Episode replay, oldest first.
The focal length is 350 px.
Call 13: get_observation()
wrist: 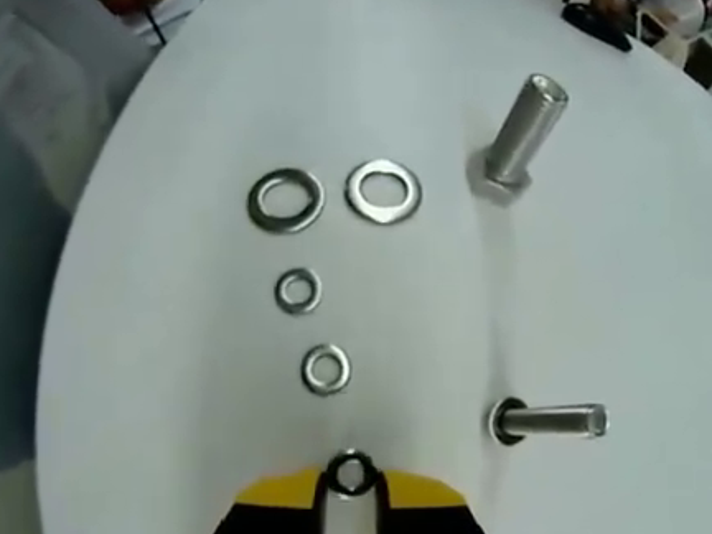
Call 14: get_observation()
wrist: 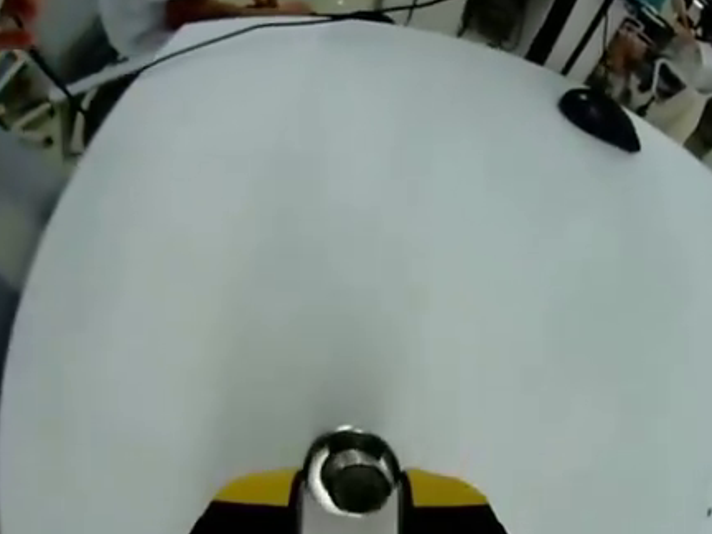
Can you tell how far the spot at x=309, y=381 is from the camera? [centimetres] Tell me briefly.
It's about 15.9 centimeters away.
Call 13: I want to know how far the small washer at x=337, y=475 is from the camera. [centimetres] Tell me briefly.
About 11.0 centimeters from the camera.
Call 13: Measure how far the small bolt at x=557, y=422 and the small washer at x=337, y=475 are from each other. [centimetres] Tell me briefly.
Close to 7.9 centimeters.
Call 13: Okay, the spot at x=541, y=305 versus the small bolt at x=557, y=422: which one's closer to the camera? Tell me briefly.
the small bolt at x=557, y=422
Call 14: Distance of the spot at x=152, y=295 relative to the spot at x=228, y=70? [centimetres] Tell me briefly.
It's about 20.9 centimeters.
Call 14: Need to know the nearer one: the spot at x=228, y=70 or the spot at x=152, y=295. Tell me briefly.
The spot at x=152, y=295.
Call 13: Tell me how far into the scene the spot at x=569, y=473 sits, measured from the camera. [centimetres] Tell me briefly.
Roughly 11.2 centimeters from the viewpoint.
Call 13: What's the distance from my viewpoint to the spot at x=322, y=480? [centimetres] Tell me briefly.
9.0 centimeters, roughly.
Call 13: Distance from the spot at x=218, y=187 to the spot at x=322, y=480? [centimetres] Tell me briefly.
About 13.6 centimeters, straight-line.
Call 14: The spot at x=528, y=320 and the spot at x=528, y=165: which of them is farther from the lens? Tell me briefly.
The spot at x=528, y=165, by depth.
